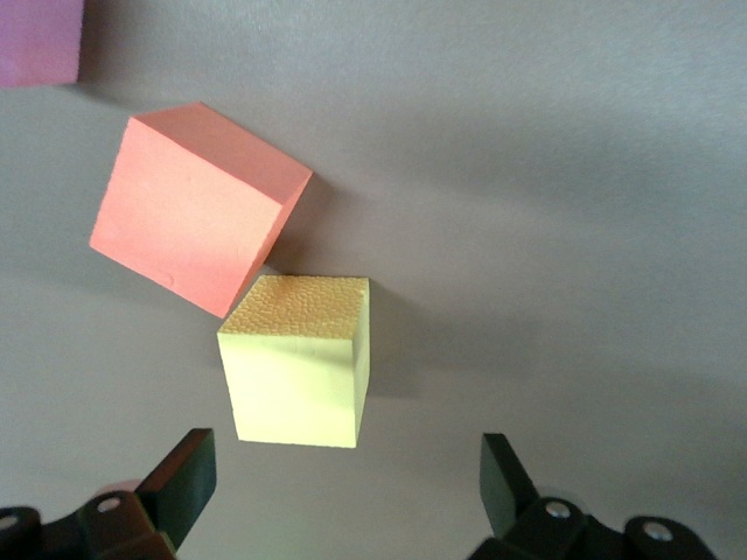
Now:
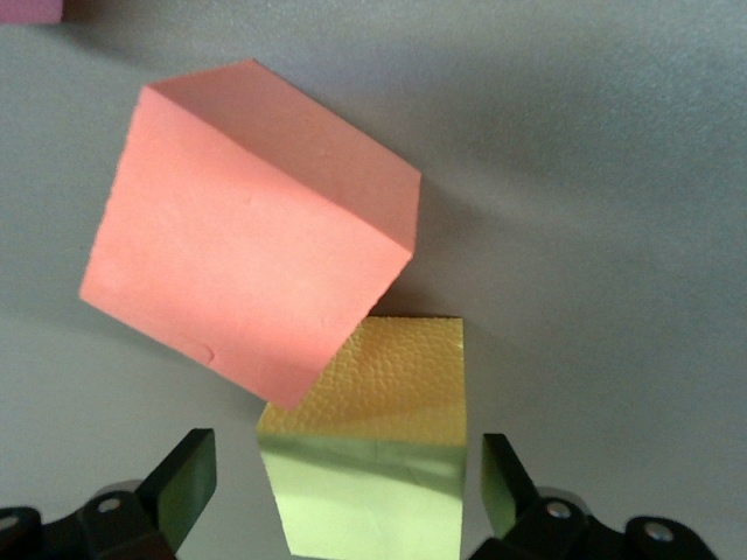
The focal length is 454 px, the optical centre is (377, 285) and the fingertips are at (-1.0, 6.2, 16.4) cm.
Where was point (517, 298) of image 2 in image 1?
[398, 258]
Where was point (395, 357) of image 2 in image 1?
[316, 297]
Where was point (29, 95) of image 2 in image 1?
[53, 129]
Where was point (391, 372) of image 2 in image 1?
[312, 305]
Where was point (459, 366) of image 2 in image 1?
[358, 302]
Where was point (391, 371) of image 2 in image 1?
[312, 304]
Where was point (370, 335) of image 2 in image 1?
[302, 286]
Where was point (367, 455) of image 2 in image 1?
[290, 346]
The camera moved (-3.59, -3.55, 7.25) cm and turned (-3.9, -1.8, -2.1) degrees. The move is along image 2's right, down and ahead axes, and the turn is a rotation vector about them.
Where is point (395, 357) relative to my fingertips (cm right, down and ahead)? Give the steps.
Match in image 1: (316, 297)
Lens distortion: small
With the camera's turn undone = (316, 297) rotated by (3.9, 1.8, 2.1) degrees = (331, 264)
Parallax in y = 264 - 357 = -93 px
Pixels from centre = 264 - 285 = -21 px
Depth = (focal length * move down - pixels from centre * move ahead) / parallax = (454 * (-3.55) - (-21) * 7.25) / (-93) = (-1611.7 - (-152.25)) / (-93) = -1459.45 / (-93) = 15.7 cm
Right of the camera = (x - centre x) * depth / focal length = (395 - 377) * 15.7 / 454 = 0.6 cm
Down from the camera = (y - centre y) * depth / focal length = (357 - 285) * 15.7 / 454 = 2.5 cm
Offset = (right, down, depth) - fingertips = (0.6, 2.5, 15.7) - (-1.0, 6.2, 16.4) = (1.6, -3.7, -0.7) cm
Would closing now pinch that exact spot? no
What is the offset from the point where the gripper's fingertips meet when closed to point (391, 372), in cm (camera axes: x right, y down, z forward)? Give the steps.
Match in image 1: (312, 305)
Lens distortion: small
With the camera's turn undone = (312, 305) rotated by (3.9, 1.8, 2.1) degrees = (326, 272)
Parallax in y = 272 - 372 = -100 px
Pixels from centre = 272 - 285 = -13 px
Depth = (focal length * move down - pixels from centre * move ahead) / parallax = (454 * (-3.55) - (-13) * 7.25) / (-100) = (-1611.7 - (-94.25)) / (-100) = -1517.45 / (-100) = 15.2 cm
Right of the camera = (x - centre x) * depth / focal length = (391 - 377) * 15.2 / 454 = 0.5 cm
Down from the camera = (y - centre y) * depth / focal length = (372 - 285) * 15.2 / 454 = 2.9 cm
Offset = (right, down, depth) - fingertips = (0.5, 2.9, 15.2) - (-1.0, 6.2, 16.4) = (1.5, -3.3, -1.2) cm
Would closing now pinch that exact spot? no
